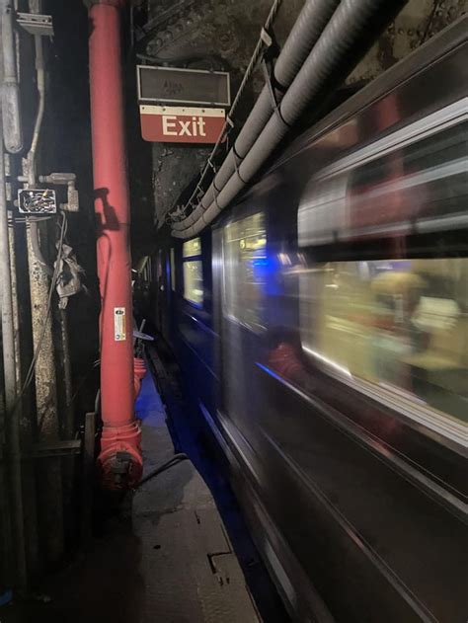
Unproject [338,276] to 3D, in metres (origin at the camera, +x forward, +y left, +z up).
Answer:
(1.96, -0.49, 0.16)

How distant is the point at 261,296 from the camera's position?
10.1 ft

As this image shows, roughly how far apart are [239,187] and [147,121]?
1.30 metres

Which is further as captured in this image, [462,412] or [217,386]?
[217,386]

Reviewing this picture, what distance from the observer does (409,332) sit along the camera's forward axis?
1.48m

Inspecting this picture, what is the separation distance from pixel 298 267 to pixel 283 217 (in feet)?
1.23

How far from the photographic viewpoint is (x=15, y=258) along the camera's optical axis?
246 centimetres

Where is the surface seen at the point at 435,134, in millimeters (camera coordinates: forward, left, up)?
(1292, -626, 548)

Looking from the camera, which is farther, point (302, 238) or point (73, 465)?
point (73, 465)

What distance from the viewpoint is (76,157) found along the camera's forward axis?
3.31 m

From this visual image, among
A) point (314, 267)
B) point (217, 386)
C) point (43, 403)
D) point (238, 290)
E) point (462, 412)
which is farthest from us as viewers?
point (217, 386)

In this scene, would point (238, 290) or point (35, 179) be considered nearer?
point (35, 179)

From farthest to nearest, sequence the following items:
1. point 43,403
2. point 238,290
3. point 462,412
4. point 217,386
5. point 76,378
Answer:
point 217,386 > point 238,290 > point 76,378 > point 43,403 > point 462,412

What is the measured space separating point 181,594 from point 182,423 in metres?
4.24

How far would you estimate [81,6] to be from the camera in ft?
10.6

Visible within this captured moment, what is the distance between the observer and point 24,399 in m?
2.54

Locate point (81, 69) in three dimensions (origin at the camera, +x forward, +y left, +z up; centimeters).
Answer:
(349, 128, 202)

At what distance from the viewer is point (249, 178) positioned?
2531 millimetres

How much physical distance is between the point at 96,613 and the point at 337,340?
1998mm

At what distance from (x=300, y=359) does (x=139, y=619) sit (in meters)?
1.63

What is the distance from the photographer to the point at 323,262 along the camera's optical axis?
208cm

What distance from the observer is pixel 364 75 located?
10.6ft

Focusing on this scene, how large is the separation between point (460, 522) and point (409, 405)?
0.40m
